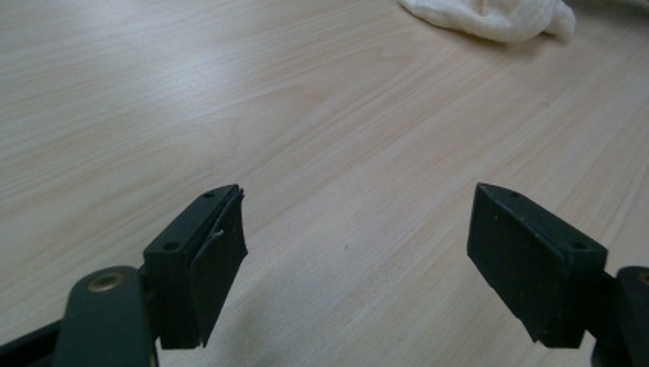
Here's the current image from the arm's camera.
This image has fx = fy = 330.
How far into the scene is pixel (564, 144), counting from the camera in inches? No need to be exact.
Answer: about 8 inches
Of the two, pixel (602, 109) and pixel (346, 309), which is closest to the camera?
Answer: pixel (346, 309)
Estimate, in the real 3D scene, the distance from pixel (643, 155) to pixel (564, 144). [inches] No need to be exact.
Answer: about 2 inches
